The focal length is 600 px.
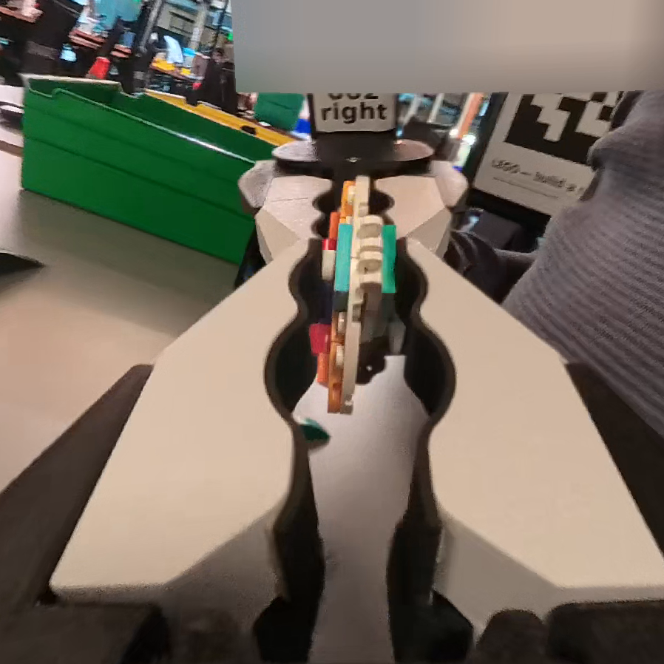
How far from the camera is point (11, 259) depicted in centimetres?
41.8

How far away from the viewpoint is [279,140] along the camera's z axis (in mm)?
1121

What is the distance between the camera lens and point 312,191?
22.4cm

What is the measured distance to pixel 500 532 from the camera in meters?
0.069

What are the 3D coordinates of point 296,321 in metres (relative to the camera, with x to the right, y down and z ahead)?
(-0.006, -0.002, 0.104)

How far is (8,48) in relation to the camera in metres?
4.215

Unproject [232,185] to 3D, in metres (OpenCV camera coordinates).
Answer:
(-0.089, -0.139, 0.553)

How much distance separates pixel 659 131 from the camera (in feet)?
0.662

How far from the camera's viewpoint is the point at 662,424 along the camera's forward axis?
0.153m

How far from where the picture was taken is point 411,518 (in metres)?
0.286

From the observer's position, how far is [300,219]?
19.8 centimetres

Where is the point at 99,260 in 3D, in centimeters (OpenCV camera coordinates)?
(-17.7, -5.8, 47.1)
